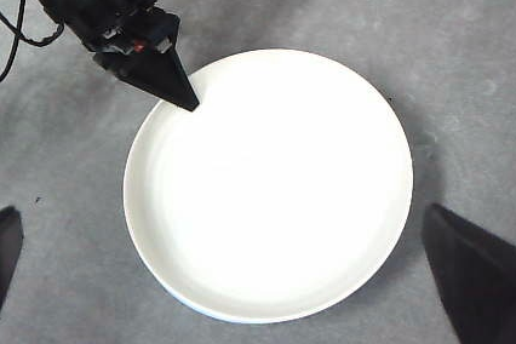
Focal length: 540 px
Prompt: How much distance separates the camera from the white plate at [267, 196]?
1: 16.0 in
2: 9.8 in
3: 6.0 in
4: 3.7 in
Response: 1

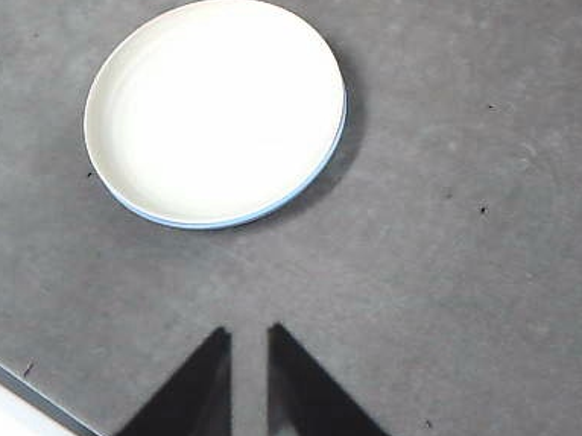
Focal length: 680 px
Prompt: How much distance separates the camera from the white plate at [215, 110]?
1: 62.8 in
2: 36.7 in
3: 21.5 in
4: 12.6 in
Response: 3

